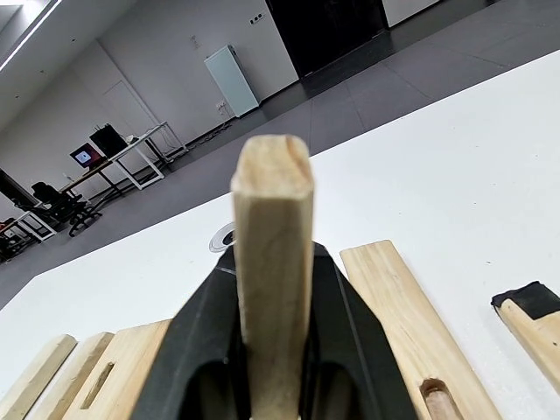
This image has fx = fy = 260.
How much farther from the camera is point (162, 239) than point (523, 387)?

34.5 centimeters

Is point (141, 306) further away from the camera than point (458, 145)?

yes

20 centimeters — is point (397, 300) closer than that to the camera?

yes

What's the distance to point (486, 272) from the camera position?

15.5 centimeters

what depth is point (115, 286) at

39.9 centimeters

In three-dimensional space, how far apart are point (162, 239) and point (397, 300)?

40.3 centimeters

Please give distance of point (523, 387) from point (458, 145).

22.0 centimeters

